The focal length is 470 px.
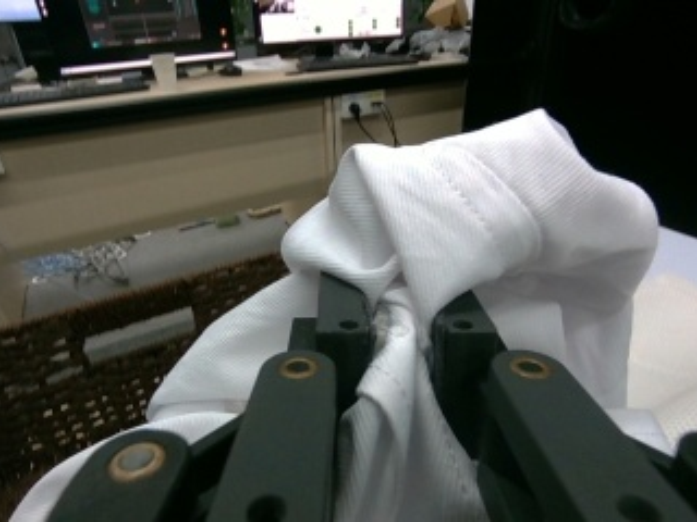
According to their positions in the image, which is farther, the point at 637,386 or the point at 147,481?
the point at 637,386

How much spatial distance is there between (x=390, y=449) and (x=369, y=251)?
3.9 cm

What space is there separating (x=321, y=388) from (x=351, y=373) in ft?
0.05

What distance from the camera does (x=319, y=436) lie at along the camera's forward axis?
0.06m

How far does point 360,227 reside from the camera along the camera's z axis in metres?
0.10

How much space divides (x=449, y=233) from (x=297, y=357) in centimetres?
3.9

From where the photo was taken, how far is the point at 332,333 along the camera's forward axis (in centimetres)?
7.9

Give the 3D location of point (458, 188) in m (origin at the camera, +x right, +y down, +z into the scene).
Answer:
(0.022, -0.015, 0.094)

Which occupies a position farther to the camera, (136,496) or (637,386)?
(637,386)

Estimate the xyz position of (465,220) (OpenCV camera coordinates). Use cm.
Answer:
(2.3, -0.8, 9.2)

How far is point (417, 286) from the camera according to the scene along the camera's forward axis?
0.09m

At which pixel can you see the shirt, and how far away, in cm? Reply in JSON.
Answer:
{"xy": [493, 218], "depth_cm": 9.2}

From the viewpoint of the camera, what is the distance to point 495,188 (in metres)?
0.09

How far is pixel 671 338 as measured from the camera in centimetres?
47.2

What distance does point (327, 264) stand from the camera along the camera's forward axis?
9.8 centimetres

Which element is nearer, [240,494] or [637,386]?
[240,494]

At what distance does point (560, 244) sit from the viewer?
0.10 metres
